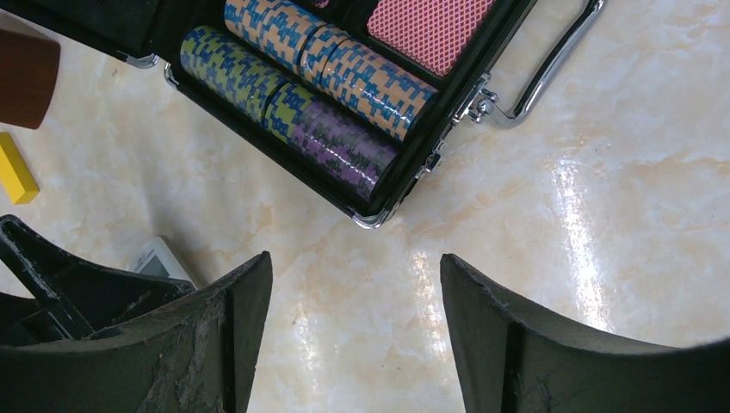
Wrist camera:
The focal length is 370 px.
From the jaws, how far left or right is the yellow block?
=> 35 centimetres left, approximately.
What's the approach distance from the fingertips to the yellow block?
=> 18 centimetres more.
